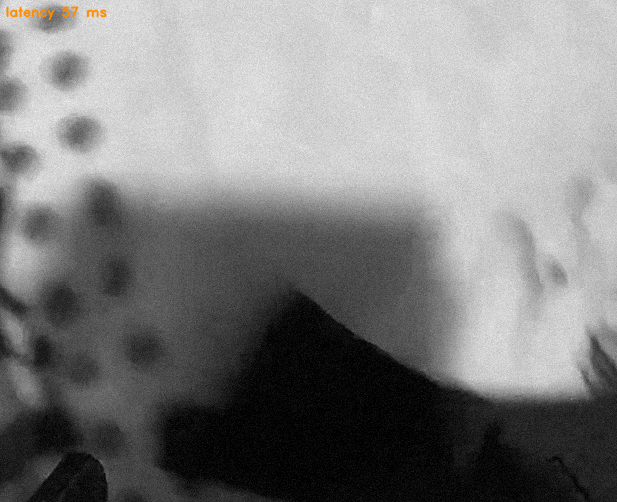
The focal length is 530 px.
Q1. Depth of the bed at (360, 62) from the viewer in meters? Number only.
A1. 0.145

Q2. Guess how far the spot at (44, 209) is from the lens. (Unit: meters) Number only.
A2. 0.121

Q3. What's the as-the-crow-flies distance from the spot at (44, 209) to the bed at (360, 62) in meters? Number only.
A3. 0.095

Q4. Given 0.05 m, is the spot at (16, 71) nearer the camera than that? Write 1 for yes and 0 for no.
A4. 0

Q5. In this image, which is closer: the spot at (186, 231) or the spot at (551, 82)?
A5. spot at (186, 231)

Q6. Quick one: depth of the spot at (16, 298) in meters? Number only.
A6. 0.117

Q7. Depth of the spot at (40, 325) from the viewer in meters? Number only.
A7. 0.118

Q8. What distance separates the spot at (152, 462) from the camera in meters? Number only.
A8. 0.123

